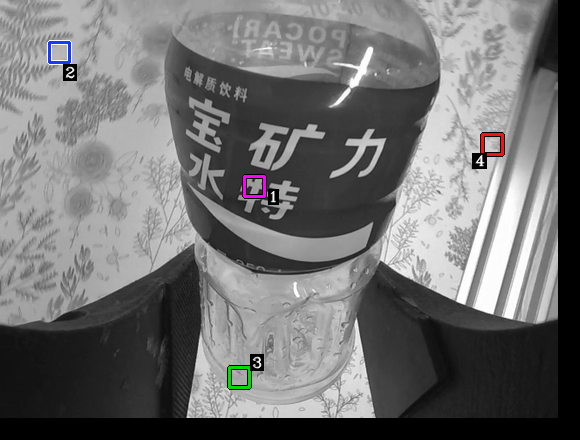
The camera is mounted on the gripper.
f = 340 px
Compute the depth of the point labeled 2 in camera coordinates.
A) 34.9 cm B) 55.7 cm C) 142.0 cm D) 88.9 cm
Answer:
A) 34.9 cm
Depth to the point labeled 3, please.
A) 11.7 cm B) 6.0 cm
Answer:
A) 11.7 cm
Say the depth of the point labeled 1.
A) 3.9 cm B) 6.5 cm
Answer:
B) 6.5 cm
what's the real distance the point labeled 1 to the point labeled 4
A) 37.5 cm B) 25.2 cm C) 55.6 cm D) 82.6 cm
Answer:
A) 37.5 cm
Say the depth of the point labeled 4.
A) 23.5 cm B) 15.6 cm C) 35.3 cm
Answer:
C) 35.3 cm
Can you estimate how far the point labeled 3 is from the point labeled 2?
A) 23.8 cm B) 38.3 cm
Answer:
B) 38.3 cm
